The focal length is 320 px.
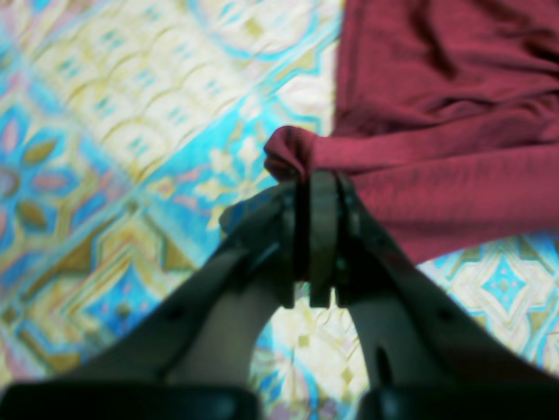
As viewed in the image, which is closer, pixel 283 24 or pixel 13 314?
pixel 13 314

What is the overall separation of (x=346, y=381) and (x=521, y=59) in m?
0.274

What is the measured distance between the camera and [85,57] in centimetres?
20.0

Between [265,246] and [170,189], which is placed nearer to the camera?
[265,246]

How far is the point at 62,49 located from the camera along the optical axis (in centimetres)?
19.9

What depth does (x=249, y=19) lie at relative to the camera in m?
0.218

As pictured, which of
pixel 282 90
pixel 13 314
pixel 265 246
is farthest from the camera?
pixel 282 90

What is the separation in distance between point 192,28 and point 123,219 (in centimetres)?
12.8

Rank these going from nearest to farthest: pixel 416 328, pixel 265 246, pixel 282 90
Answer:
pixel 416 328 < pixel 265 246 < pixel 282 90

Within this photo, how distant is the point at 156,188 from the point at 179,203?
0.015 meters

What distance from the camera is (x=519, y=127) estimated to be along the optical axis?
0.728 feet

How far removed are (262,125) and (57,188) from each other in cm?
11.9

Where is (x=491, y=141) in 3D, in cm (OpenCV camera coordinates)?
(15.8, -5.1, 21.9)

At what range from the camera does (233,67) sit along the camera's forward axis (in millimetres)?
211

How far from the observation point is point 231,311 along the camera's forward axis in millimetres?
74

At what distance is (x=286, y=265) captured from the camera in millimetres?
94

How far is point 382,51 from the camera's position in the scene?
0.231 meters

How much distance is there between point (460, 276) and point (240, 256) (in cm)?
19.2

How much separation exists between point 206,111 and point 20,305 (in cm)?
14.2

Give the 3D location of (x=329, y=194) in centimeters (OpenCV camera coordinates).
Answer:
(1.6, -0.5, 9.8)

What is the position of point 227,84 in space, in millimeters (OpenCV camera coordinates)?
(-32, -80, 209)

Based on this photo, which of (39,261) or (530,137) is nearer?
(39,261)

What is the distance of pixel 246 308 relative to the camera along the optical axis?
0.270 ft
